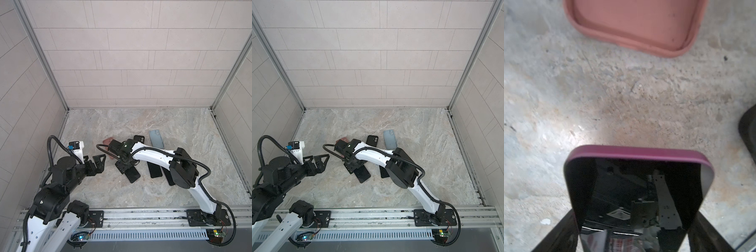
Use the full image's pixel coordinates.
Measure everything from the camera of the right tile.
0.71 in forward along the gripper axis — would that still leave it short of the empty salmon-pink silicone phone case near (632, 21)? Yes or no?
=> Yes.
